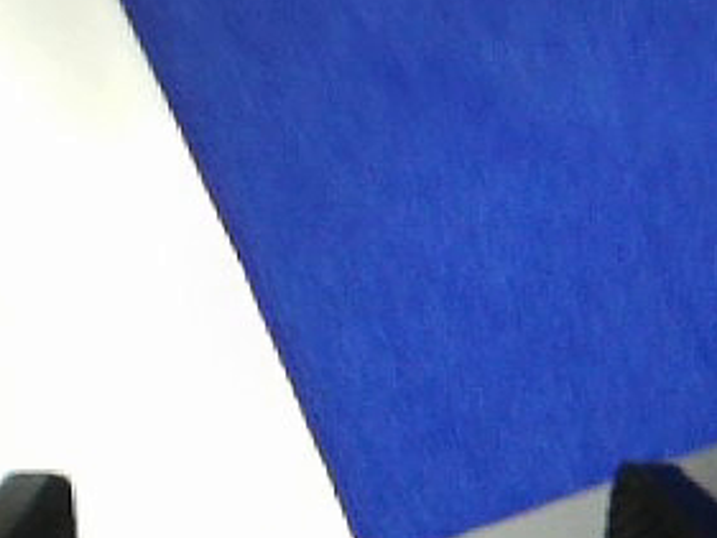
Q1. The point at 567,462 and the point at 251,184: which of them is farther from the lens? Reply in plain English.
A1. Of the point at 567,462 and the point at 251,184, the one farther from the camera is the point at 567,462.

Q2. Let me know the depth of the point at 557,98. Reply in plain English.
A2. The point at 557,98 lies at roughly 27.3 centimetres from the camera.

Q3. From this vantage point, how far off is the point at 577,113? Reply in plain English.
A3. The estimated depth of the point at 577,113 from the camera is 27.6 centimetres.

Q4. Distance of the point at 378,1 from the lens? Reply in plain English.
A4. The camera is separated from the point at 378,1 by 25.7 centimetres.

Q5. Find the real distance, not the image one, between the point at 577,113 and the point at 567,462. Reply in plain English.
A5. As the crow flies, the point at 577,113 to the point at 567,462 is 9.1 centimetres.

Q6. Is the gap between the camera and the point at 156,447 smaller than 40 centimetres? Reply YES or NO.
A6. YES

